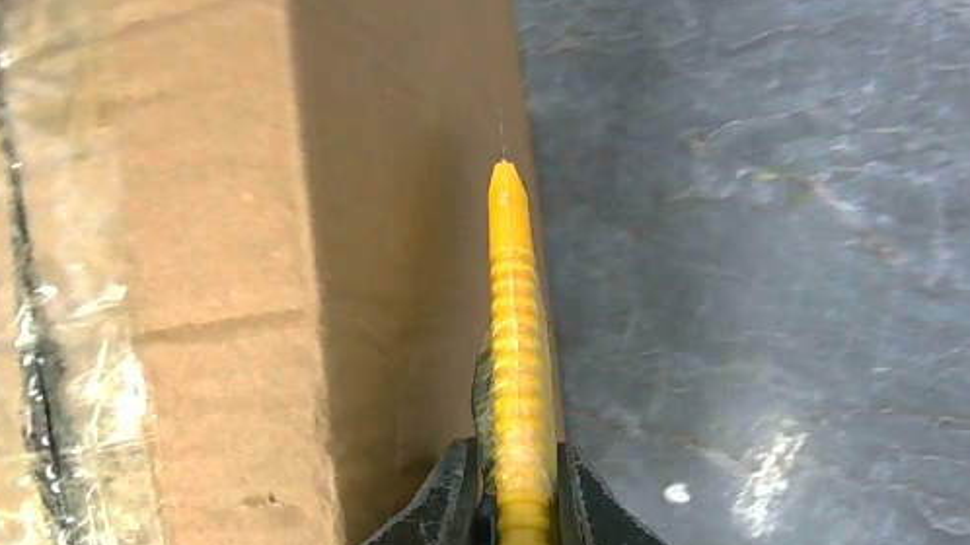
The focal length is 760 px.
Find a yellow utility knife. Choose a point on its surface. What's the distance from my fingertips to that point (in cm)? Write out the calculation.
Where the fingertips would meet: pixel (520, 460), depth ≈ 14.9 cm
Yellow utility knife: pixel (519, 353), depth ≈ 12.7 cm
Forward = object depth − fingertip depth = 12.7 − 14.9 = -2.2 cm
Right of the fingertips ≈ 0.0 cm
Down from the fingertips ≈ -2.1 cm
Total distance = √(forward² + right² + down²) = √((-2.2)² + 0.0² + (-2.1)²) = 3.0 cm
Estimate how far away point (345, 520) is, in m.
0.116
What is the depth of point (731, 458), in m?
0.236
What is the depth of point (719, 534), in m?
0.238
